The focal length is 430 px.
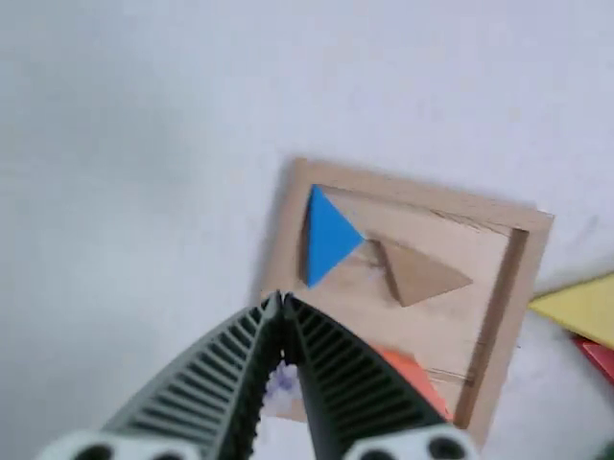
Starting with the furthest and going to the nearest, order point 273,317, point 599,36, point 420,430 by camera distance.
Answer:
point 599,36 > point 273,317 > point 420,430

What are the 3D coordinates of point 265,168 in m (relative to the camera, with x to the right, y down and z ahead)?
(-0.019, -0.029, 0.198)

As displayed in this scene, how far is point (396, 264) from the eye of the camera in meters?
0.20

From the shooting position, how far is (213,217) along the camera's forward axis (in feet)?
0.66

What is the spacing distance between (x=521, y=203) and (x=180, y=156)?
0.16 meters

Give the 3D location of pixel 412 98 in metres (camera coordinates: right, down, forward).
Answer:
(0.047, -0.060, 0.194)

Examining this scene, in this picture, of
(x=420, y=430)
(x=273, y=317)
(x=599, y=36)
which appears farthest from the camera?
(x=599, y=36)

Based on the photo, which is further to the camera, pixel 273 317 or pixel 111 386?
pixel 111 386

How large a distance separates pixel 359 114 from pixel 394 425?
14.5 cm

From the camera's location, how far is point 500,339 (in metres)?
0.20

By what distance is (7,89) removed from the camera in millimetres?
195

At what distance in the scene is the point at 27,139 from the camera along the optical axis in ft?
0.65

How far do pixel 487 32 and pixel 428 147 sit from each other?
0.182 feet

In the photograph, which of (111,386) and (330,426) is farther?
(111,386)

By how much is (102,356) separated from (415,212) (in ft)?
0.53

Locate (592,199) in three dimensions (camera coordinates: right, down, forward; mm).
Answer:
(130, -14, 198)

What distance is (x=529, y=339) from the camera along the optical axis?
0.20 m

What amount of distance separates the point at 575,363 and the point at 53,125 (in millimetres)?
266

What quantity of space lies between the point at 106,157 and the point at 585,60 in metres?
0.22

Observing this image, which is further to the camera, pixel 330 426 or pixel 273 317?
pixel 273 317

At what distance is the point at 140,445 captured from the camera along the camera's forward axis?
7.2cm

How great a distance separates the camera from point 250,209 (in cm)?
20.0

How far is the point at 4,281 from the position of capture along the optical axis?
0.20 metres
